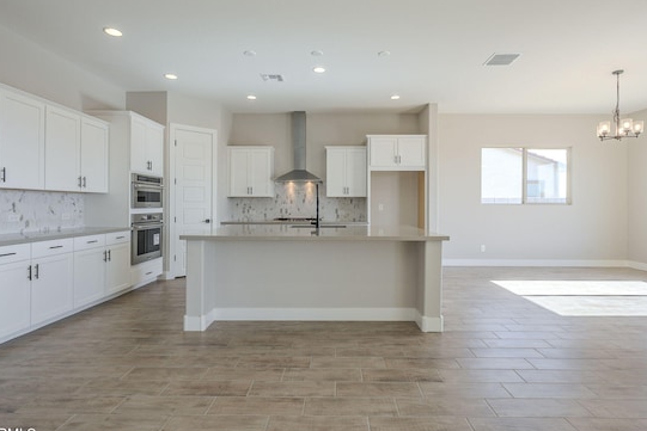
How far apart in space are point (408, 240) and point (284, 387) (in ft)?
5.29

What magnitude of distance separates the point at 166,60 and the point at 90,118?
1.13m

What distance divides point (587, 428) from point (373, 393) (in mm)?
1119

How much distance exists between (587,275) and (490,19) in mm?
4844

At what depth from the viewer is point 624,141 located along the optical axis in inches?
277

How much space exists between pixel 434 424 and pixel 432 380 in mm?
514

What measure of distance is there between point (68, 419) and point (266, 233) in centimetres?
191

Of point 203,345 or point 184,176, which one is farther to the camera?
point 184,176

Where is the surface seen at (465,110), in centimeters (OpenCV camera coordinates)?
(257, -190, 682)

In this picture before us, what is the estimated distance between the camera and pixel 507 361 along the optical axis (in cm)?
284

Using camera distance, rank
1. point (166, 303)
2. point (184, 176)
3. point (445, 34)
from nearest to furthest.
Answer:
point (445, 34) → point (166, 303) → point (184, 176)

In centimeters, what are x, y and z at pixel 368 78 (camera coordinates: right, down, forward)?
(61, -183, 505)

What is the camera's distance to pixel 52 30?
12.4 ft

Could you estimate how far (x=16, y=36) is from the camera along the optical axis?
12.8 feet

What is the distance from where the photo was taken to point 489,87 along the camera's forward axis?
5463mm

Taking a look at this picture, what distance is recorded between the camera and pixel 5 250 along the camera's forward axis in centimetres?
314

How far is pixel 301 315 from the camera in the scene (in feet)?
12.5

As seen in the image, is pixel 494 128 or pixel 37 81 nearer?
pixel 37 81

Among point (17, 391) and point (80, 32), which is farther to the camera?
point (80, 32)

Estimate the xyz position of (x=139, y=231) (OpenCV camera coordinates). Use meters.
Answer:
(-2.41, 0.20, 5.12)

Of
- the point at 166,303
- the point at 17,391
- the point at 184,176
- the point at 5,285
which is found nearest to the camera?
the point at 17,391

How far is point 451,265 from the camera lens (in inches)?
282

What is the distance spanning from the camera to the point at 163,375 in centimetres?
263
